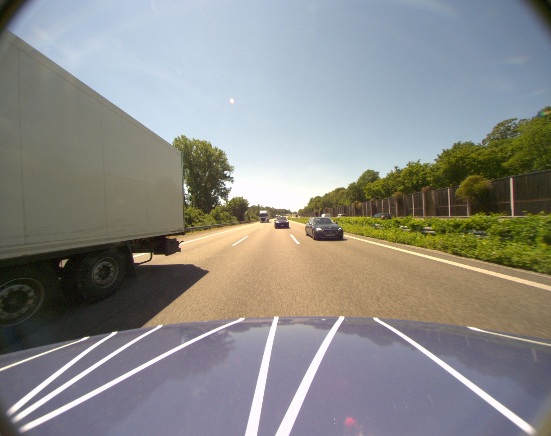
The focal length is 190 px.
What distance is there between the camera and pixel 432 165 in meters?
35.7

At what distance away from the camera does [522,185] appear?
21.8 meters

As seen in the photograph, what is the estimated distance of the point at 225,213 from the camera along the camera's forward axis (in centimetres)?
4962

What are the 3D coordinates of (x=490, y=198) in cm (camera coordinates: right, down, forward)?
(2843, -293, 2570)

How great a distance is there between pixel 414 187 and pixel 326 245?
40108 millimetres

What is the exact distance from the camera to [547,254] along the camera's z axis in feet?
16.7

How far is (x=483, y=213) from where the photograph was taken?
2676cm

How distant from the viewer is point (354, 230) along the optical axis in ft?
54.1

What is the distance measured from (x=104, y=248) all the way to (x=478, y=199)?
38042mm

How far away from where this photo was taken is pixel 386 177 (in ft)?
161

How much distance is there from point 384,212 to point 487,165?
23330 millimetres

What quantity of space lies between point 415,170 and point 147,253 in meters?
47.4

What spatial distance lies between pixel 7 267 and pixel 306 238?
13.3 m

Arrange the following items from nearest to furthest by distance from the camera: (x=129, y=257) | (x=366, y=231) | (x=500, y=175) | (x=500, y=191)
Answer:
1. (x=129, y=257)
2. (x=366, y=231)
3. (x=500, y=191)
4. (x=500, y=175)

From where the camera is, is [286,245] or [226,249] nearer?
[226,249]

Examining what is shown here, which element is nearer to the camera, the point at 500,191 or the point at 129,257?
the point at 129,257

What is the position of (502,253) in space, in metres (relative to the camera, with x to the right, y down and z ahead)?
(7.06, 1.03, 6.05)

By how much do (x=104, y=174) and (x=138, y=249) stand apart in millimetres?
1943

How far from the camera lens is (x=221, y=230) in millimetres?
28244

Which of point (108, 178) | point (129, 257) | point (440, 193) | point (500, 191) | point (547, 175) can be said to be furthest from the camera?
point (440, 193)

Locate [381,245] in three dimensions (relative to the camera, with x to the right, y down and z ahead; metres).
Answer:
(5.59, 1.34, 10.37)

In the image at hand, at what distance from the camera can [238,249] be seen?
10.4 metres

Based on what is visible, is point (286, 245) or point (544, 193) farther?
point (544, 193)
